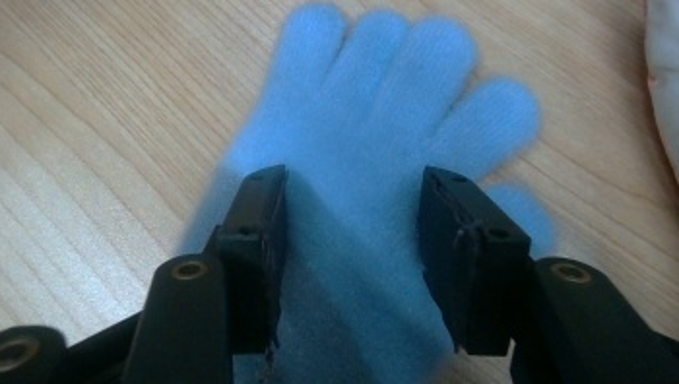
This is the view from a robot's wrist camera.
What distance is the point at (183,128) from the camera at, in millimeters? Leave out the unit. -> 119
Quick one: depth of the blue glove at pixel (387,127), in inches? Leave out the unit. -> 3.8
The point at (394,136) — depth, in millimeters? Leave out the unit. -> 96
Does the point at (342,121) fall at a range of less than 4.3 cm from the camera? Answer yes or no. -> No
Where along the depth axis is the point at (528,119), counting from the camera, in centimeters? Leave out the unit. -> 11.6
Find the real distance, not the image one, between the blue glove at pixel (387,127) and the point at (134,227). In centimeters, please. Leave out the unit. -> 7.2
